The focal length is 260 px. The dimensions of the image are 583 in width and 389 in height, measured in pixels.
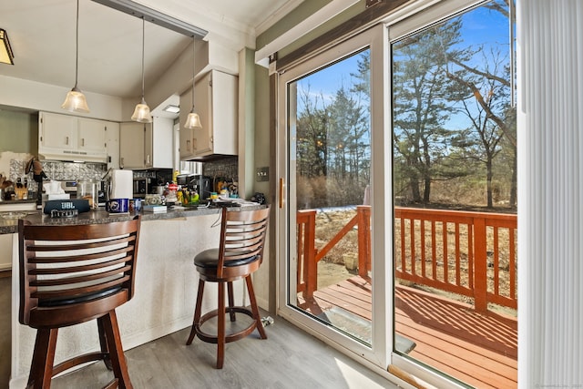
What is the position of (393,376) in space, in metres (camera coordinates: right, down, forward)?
(0.59, 1.04, 1.49)

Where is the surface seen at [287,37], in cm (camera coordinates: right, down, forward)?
(-3, -114, 190)

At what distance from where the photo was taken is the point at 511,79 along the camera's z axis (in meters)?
1.04

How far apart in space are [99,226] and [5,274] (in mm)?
3482

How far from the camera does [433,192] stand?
1527mm

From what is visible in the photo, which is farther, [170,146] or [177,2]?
[170,146]

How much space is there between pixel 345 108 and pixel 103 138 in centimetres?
419

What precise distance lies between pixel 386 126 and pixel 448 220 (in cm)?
70

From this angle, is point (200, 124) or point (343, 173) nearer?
point (343, 173)

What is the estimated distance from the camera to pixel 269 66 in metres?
2.33

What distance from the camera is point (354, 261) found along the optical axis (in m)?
1.91

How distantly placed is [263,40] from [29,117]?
3.97 meters

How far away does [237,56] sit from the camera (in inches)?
101

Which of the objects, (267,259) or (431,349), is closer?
(431,349)

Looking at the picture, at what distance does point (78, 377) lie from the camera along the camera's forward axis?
1.55 meters

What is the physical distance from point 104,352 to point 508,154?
94.5 inches

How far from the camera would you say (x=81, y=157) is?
4.09m

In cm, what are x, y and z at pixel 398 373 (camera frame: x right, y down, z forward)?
(61, 101, 148)

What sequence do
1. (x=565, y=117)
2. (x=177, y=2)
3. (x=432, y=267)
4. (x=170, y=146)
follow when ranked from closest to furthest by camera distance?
1. (x=565, y=117)
2. (x=432, y=267)
3. (x=177, y=2)
4. (x=170, y=146)

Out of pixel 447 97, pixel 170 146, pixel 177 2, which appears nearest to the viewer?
pixel 447 97

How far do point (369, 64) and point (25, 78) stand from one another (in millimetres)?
4565

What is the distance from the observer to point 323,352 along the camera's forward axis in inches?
70.4

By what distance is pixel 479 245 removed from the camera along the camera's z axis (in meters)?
1.57
